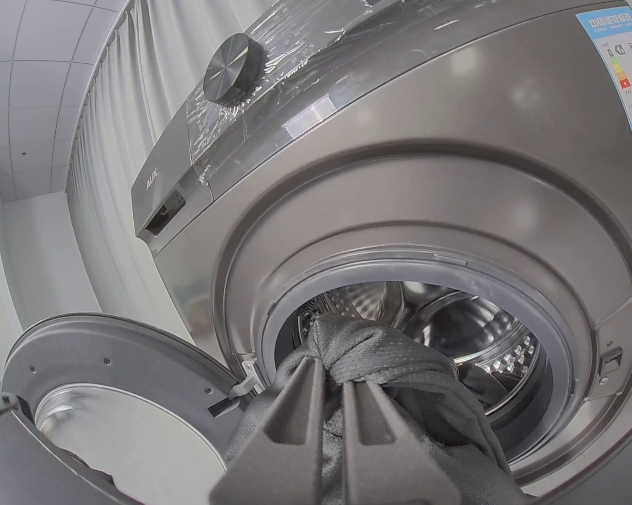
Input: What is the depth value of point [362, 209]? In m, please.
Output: Somewhere near 0.156 m.
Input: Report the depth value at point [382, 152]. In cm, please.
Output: It's about 13.0 cm away.
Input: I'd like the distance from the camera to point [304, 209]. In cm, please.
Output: Approximately 17.8 cm.
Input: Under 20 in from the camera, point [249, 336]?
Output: Yep.
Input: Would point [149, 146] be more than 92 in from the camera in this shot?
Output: Nope.
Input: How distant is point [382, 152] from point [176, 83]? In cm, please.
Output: Roughly 128.1 cm in a straight line.
